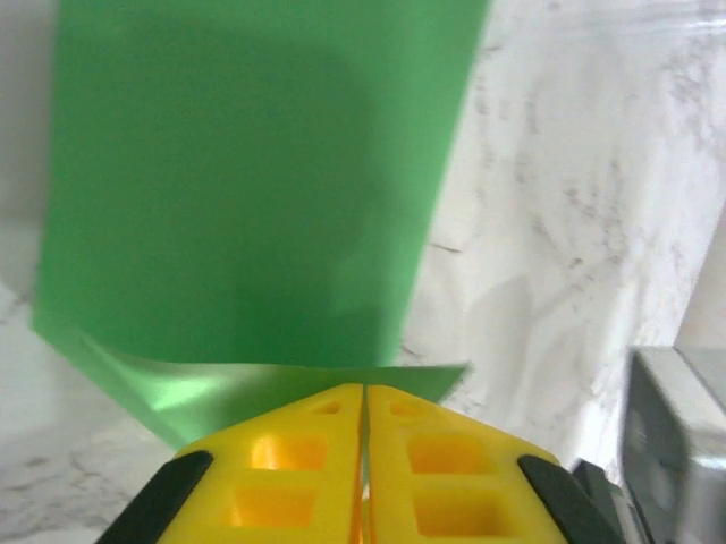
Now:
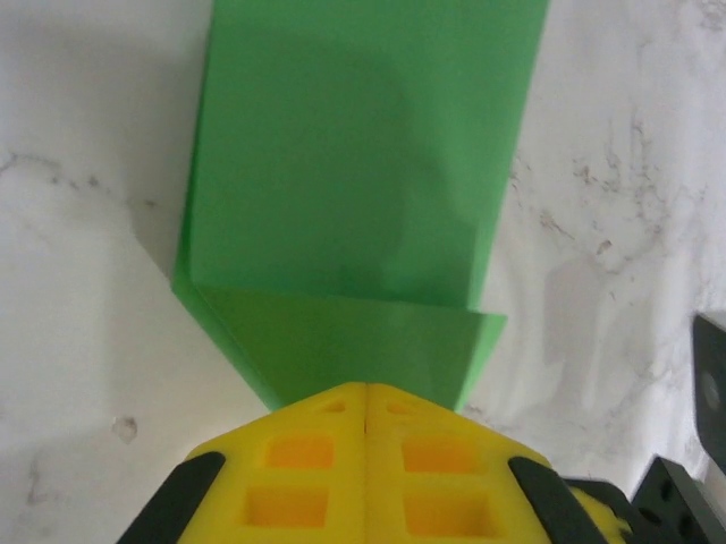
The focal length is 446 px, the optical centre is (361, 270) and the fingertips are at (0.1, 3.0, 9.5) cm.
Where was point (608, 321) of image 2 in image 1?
[559, 334]
